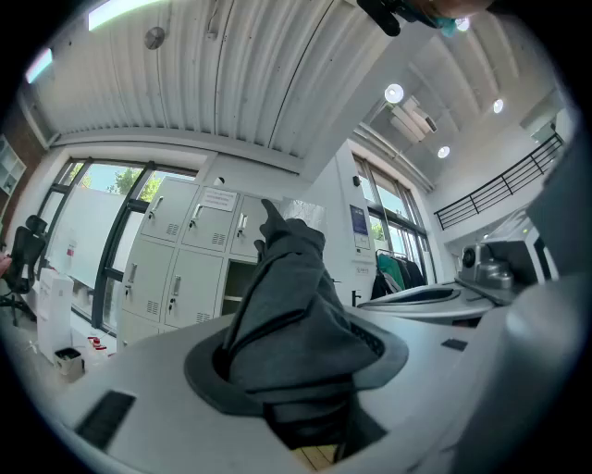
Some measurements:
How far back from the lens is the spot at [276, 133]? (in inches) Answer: Estimated at 58.4 inches.
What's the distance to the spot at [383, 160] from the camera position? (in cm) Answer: It's about 380.2 centimeters away.
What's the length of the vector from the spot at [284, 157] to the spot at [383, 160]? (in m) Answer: Roughly 3.940 meters in a straight line.
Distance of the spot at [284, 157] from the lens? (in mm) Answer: Depth: 1698 millimeters.
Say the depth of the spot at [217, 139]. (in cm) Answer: Estimated at 140.1 centimeters.
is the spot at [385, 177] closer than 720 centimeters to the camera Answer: yes
